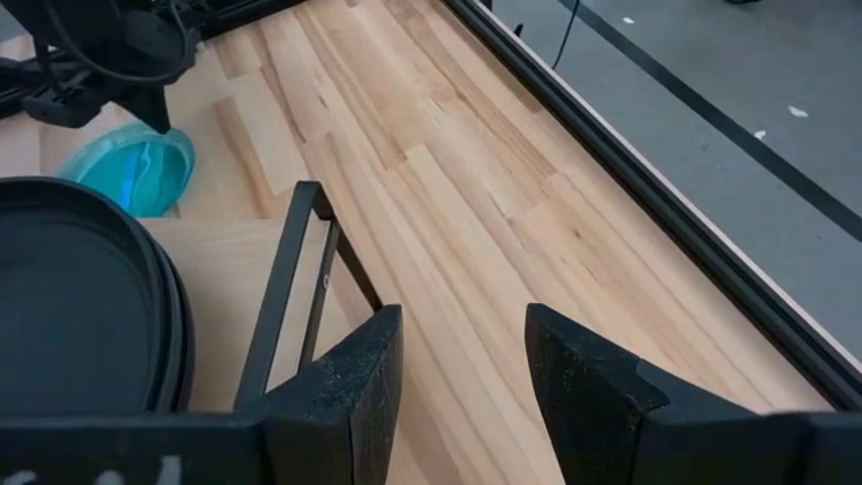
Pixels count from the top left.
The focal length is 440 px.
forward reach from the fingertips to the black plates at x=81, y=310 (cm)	8.5
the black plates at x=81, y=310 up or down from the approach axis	down
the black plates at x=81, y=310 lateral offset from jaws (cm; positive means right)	-17.5
